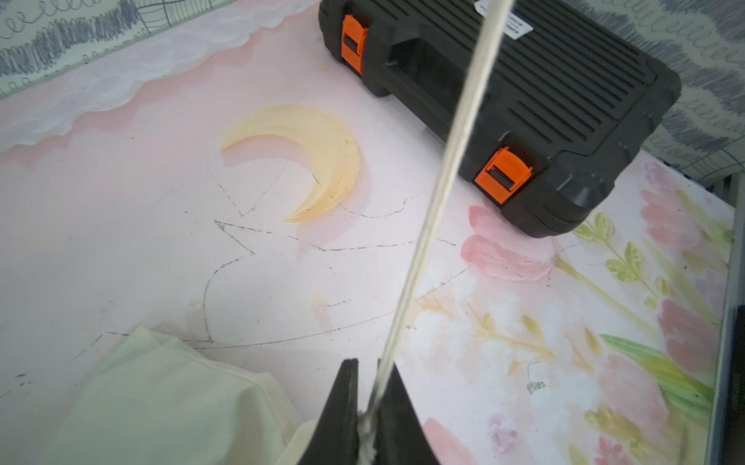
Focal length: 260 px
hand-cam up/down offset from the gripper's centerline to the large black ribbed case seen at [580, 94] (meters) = 0.080 up
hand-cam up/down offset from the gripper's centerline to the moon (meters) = 0.050 up
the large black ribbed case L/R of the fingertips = right
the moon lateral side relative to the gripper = left
